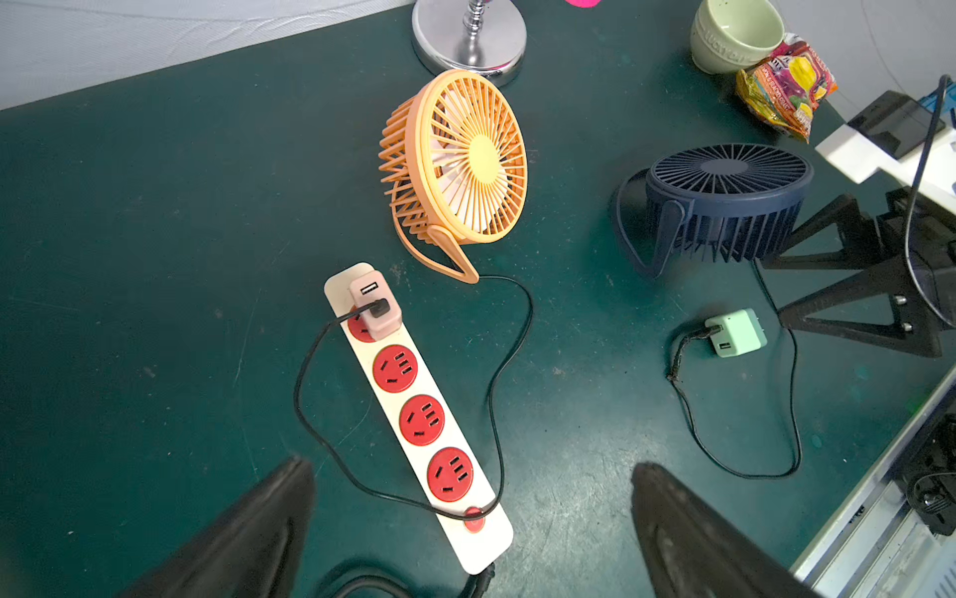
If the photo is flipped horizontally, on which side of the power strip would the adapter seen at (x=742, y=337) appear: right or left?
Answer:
left
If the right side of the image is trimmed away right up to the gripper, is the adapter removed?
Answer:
yes
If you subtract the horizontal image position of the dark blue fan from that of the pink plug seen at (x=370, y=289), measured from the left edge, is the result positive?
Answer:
no
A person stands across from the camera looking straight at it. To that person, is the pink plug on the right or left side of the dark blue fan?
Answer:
right
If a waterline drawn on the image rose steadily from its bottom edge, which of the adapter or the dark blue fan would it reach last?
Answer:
the dark blue fan
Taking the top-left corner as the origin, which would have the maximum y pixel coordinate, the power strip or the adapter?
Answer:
the power strip
